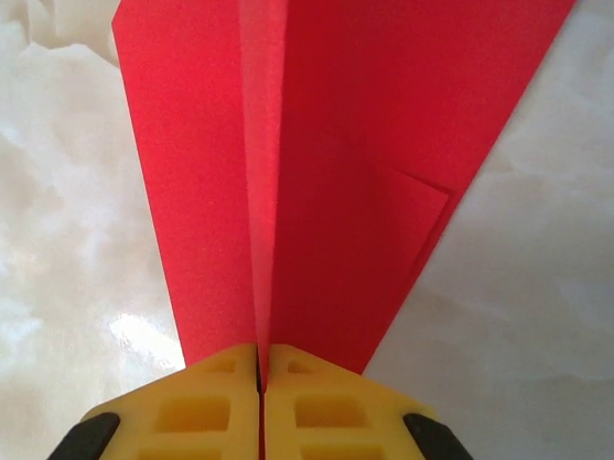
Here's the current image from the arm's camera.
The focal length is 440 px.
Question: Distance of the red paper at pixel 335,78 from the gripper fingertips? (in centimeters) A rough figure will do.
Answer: 6 cm.

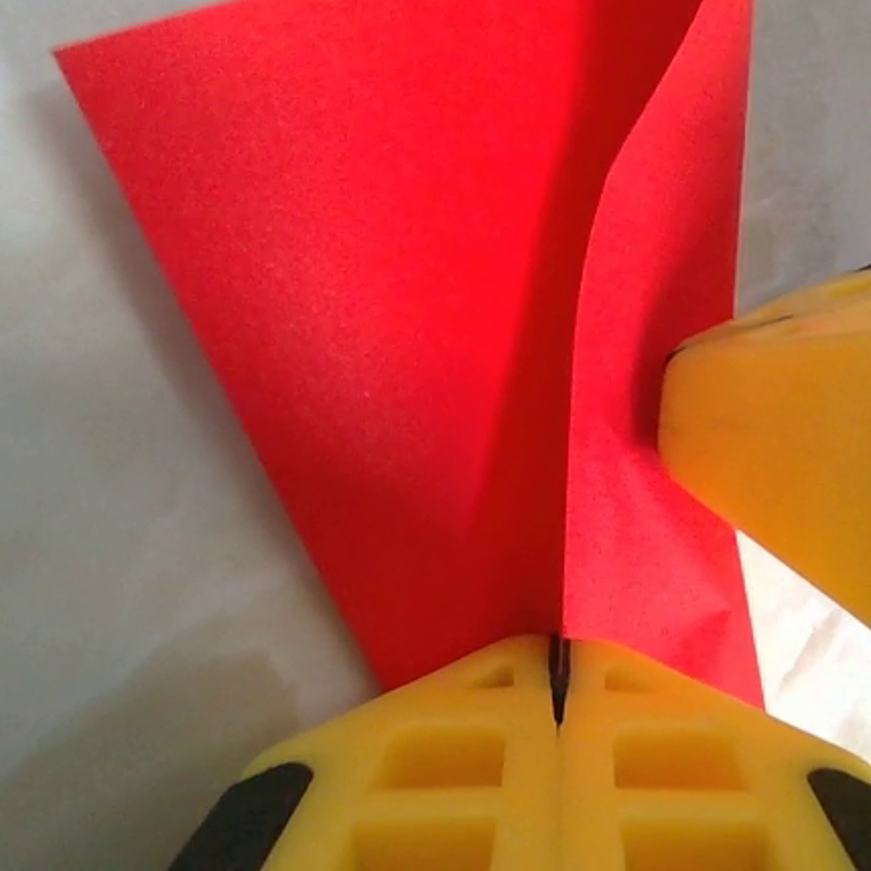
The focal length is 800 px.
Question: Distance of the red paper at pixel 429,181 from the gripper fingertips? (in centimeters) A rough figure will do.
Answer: 6 cm.

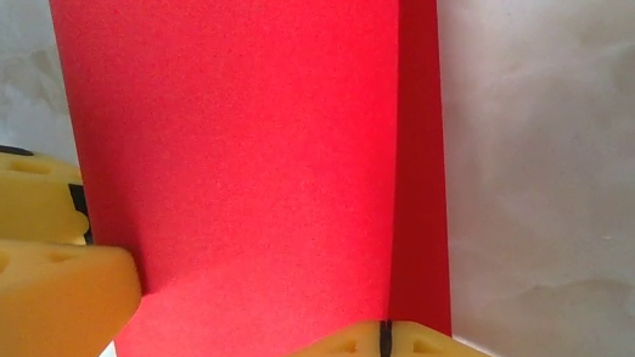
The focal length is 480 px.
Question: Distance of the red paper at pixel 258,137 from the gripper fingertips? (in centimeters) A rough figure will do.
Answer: 5 cm.

